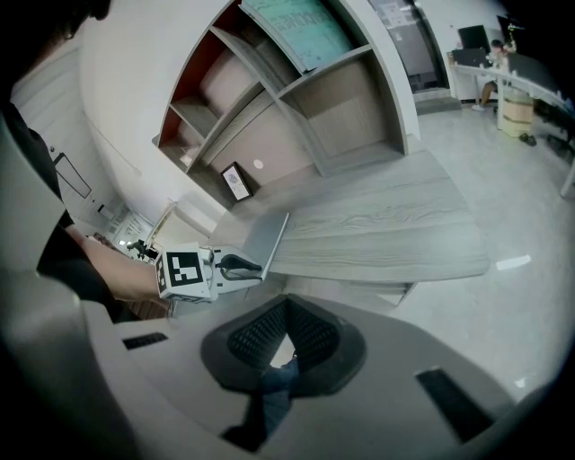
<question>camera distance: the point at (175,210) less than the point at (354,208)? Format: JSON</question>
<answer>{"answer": false}</answer>
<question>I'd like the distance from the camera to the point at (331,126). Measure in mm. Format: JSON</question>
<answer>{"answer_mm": 386}</answer>
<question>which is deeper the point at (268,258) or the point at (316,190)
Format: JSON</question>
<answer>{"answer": "point at (316,190)"}</answer>
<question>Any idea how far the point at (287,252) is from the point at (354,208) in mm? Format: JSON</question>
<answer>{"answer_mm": 185}</answer>
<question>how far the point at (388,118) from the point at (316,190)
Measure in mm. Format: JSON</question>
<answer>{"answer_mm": 317}</answer>
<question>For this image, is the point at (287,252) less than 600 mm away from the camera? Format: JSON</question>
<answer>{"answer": true}</answer>
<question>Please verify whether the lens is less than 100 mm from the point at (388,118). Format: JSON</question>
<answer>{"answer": false}</answer>
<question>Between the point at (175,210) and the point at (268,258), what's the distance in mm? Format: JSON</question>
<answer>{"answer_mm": 1616}</answer>
